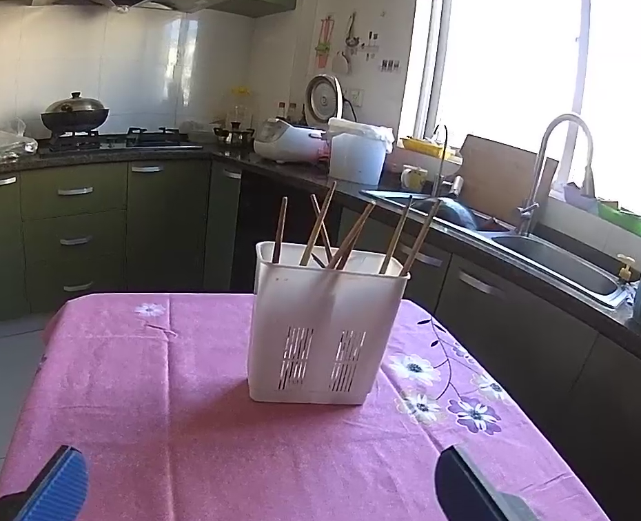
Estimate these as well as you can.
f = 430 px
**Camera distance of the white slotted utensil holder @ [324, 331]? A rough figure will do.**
about 16 inches

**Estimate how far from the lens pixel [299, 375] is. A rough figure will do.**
about 17 inches

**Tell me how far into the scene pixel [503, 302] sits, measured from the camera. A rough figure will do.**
about 35 inches

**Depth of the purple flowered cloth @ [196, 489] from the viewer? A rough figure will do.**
about 12 inches

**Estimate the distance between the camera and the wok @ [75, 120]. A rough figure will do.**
about 62 inches

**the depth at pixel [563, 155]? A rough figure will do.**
about 52 inches

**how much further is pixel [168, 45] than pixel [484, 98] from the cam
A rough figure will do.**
about 19 inches

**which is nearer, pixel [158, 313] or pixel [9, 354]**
pixel [158, 313]

